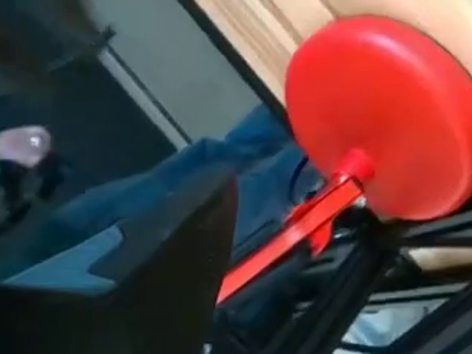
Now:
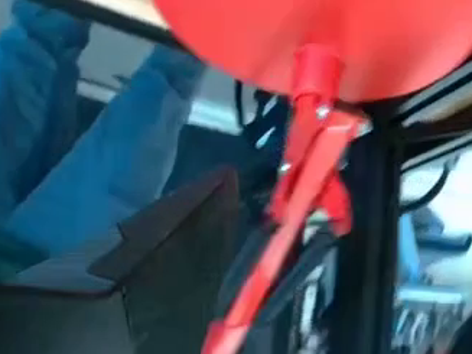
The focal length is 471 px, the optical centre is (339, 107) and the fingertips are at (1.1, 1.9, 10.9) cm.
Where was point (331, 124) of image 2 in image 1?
[344, 185]
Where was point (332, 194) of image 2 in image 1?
[323, 233]
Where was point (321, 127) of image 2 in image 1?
[337, 186]
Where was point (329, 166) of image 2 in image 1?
[331, 211]
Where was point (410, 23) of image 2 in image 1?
[424, 170]
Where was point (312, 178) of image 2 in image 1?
[317, 215]
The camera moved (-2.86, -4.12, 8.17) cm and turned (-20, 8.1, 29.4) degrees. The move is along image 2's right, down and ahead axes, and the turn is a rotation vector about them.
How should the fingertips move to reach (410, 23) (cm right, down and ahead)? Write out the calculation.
Same point in image 1: (424, 170)
Lens distortion: small
Without the rotation = (424, 170) rotated by (20, -8.1, -29.4) degrees = (338, -23)
Shift in x = 338 - 410 = -72 px
Pixels from centre = 338 - 339 = -1 px
Depth = (focal length × move right - pixels from centre × move ahead) / shift = (471 × (-2.86) - (-1) × 8.17) / (-72) = (-1347.06 - (-8.17)) / (-72) = -1338.89 / (-72) = 18.6 cm
Right of the camera = (x - centre x) × depth / focal length = (410 - 339) × 18.6 / 471 = 2.8 cm
Down from the camera = (y - centre y) × depth / focal length = (23 - 107) × 18.6 / 471 = -3.3 cm
From the fingertips = (right, down, depth) - fingertips = (2.8, -3.3, 18.6) - (1.1, 1.9, 10.9) = (1.7, -5.2, 7.7) cm
Between the fingers? no
